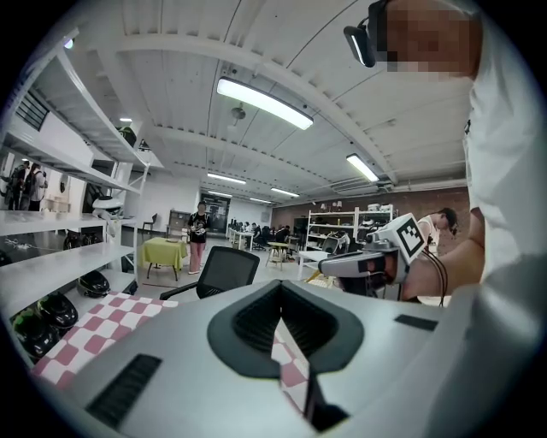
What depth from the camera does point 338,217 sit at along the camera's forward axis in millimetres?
4012

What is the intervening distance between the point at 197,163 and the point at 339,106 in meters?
4.030

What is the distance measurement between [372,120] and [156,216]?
21.229 feet

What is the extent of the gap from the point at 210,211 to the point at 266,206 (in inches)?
84.66

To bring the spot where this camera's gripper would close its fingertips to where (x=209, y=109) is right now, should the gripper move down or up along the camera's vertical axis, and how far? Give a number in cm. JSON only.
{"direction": "up", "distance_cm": 181.7}

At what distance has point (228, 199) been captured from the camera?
4.692 m

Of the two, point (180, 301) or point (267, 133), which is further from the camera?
point (267, 133)

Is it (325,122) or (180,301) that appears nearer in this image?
(180,301)

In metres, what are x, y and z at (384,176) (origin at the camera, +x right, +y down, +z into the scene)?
(2.935, -1.139, 2.754)

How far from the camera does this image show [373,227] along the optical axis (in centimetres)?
289.1

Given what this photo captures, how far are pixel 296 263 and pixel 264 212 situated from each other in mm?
2283

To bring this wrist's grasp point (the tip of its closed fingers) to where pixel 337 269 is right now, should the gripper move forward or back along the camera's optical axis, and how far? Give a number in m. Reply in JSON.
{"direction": "forward", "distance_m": 0.078}

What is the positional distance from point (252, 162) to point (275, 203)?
1.993 m

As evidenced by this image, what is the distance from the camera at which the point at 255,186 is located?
4.599 m

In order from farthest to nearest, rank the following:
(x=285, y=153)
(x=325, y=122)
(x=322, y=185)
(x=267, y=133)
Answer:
(x=322, y=185) > (x=285, y=153) > (x=267, y=133) > (x=325, y=122)

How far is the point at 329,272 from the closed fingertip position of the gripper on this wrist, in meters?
0.121

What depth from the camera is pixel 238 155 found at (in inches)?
107.79

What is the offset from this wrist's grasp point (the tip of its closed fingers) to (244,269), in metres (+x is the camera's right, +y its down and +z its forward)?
(-0.224, 0.318, 0.784)

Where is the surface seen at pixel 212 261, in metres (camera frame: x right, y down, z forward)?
(-0.523, 0.356, 0.999)

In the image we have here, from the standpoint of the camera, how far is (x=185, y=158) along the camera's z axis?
3205mm

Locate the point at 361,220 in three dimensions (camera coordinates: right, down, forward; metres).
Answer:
(2.547, 0.034, 3.346)

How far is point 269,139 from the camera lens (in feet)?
7.710

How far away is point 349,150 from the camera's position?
7.537 ft

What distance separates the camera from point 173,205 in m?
4.083

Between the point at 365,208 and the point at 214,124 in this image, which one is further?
the point at 365,208

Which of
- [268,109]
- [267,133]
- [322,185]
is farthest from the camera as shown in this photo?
[322,185]

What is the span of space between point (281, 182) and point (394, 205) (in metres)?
3.624
